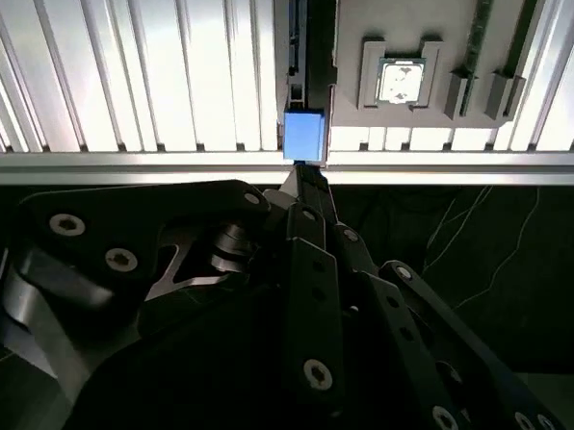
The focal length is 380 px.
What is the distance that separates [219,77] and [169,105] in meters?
0.055

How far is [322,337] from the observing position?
73mm

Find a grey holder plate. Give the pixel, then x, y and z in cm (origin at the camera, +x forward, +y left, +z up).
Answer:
(405, 17), at (30.3, -9.4, 15.7)

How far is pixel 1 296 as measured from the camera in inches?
2.93

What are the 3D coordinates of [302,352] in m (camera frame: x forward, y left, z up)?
(0.068, -0.003, -0.025)

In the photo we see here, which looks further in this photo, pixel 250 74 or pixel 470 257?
pixel 470 257

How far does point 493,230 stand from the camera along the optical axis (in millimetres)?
1420

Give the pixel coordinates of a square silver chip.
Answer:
[402, 83]

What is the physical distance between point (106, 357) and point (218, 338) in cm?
2.0

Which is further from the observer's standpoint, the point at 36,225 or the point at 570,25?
the point at 570,25

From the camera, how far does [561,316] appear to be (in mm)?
1658

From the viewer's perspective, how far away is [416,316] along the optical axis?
0.109m

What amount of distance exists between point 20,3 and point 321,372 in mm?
390

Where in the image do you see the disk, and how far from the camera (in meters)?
(304, 136), 0.199 meters

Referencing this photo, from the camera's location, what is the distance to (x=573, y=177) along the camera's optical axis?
1.239 feet

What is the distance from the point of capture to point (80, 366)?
0.208 ft

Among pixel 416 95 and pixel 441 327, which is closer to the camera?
pixel 441 327

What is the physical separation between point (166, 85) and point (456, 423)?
0.346 metres

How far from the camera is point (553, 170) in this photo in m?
0.376

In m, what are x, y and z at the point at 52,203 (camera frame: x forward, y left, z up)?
(0.075, 0.047, 0.002)
